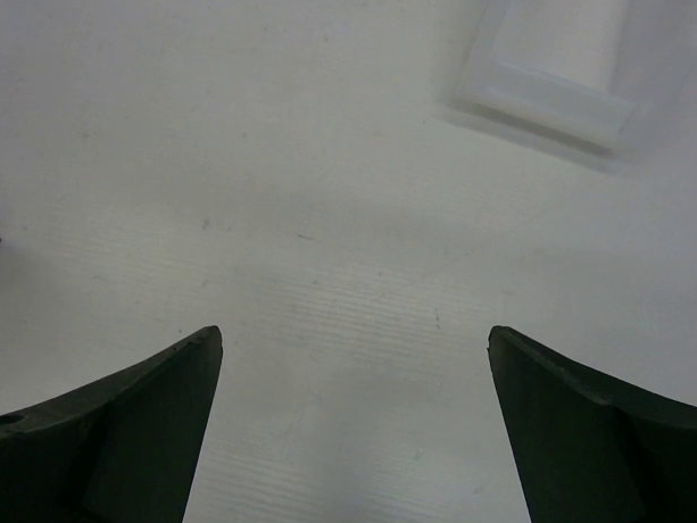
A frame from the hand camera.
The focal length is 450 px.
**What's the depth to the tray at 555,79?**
26.7 centimeters

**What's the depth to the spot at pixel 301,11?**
32.1 centimeters

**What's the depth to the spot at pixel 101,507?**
7.9 centimeters

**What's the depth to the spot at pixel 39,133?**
28.8 centimeters

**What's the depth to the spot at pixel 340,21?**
32.0 centimeters

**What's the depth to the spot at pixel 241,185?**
28.6 centimeters

